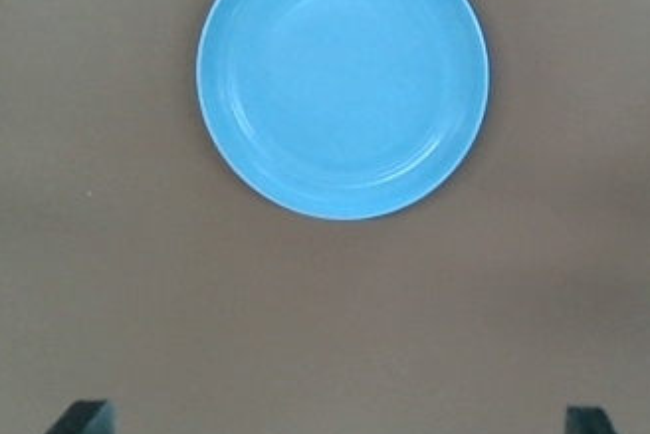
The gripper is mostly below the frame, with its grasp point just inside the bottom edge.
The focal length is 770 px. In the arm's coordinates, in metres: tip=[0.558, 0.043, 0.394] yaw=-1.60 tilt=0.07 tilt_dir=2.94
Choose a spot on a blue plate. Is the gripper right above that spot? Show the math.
Blue plate: pixel (341, 72)
Where the gripper would land: (383, 127)
Gap right in the image: about -0.028 m
Gap up in the image: about 0.039 m
Image right, in the arm's axes = (cos(yaw), sin(yaw)) = (cos(-1.60), sin(-1.60)) = (-0.029, -1.000)
Image up, in the arm's axes = (-sin(yaw), cos(yaw)) = (1.000, -0.029)
Move = gap right * image right + gap up * image up = -0.028 * (-0.029, -1.000) + 0.039 * (1.000, -0.029) = (0.040, 0.027) m
New position = tip + move = (0.558, 0.043) + (0.040, 0.027) = (0.598, 0.070) m
Length of the move = sqrt(0.040^2 + 0.027^2) = 0.048 m
Lined up (within 0.02 m)? 0.048 >= 0.02, so no
